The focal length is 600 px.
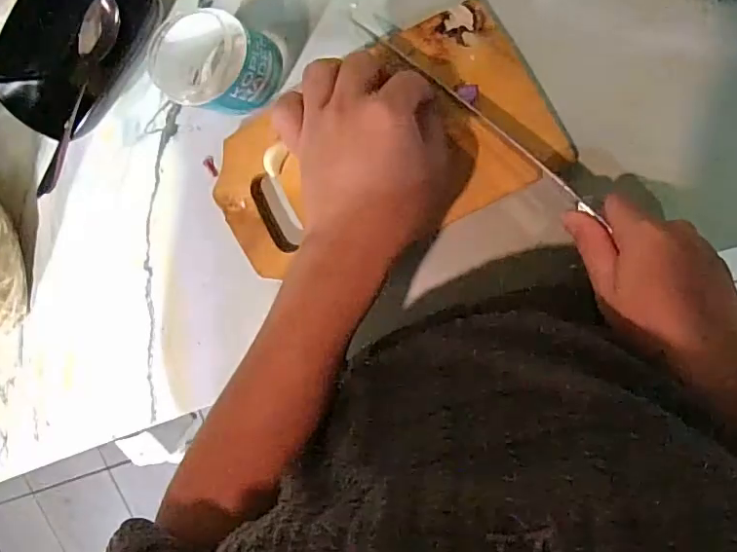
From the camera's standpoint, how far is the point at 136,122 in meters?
0.452

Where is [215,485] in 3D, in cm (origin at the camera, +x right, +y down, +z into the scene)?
(-8.9, 11.5, 31.8)

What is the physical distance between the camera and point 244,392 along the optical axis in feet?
1.093

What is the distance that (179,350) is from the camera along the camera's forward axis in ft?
1.517

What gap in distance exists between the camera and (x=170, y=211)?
457mm

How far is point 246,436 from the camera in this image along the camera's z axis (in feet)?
1.061

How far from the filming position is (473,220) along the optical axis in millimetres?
416

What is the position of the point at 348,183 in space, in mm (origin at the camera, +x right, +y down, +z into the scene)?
(-11, -49, 314)

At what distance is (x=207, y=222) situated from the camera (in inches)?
17.44

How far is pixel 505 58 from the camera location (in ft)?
1.241

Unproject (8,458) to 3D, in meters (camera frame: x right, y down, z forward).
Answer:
(-0.394, 0.171, 0.541)

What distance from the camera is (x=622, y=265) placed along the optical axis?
318 millimetres

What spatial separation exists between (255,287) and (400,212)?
152 millimetres

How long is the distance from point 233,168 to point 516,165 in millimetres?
199

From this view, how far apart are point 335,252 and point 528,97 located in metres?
0.173
